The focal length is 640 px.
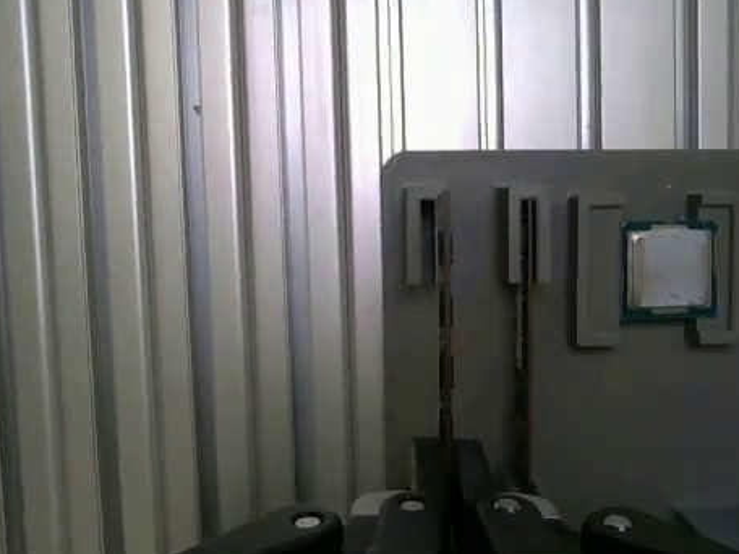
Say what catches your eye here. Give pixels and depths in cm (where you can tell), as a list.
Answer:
- ram (441, 332)
- square silver processor (670, 269): 23.2 cm
- grey parts holder (610, 413): 24.8 cm

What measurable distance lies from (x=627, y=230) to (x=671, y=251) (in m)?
0.018

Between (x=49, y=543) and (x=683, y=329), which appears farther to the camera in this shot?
(x=49, y=543)

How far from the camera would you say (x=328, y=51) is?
9.73 inches

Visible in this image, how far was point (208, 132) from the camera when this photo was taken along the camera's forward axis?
0.251 meters

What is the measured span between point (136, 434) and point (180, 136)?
0.395 feet

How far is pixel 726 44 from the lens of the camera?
0.795 feet

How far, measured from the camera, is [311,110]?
24.9cm

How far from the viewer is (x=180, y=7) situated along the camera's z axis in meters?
0.249

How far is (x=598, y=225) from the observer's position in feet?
0.766

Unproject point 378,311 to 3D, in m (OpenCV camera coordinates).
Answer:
(0.004, 0.014, 0.254)

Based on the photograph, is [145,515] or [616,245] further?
[145,515]

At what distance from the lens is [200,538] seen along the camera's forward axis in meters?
0.263

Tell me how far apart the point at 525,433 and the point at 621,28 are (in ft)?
0.533

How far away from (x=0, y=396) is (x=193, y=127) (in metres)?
0.134

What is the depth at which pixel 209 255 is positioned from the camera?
10.06 inches

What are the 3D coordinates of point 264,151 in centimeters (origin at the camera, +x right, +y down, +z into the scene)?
(-4.1, -4.9, 25.2)
